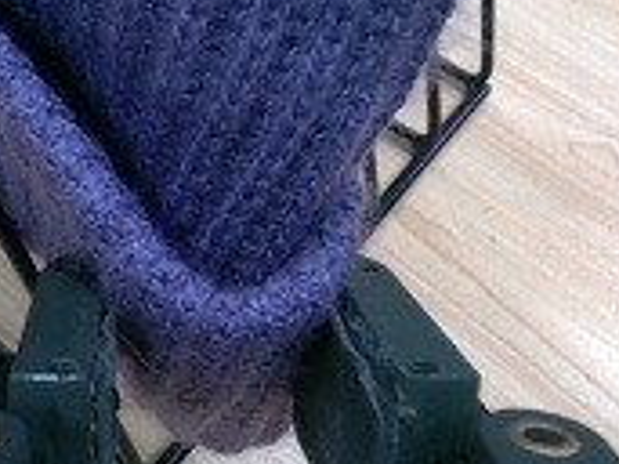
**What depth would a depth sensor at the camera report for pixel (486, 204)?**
approximately 9.3 in

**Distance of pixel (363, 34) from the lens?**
approximately 3.0 in

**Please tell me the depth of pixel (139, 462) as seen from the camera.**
approximately 6.6 in

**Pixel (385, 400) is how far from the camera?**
approximately 3.0 in

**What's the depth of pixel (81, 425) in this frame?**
approximately 2.7 in

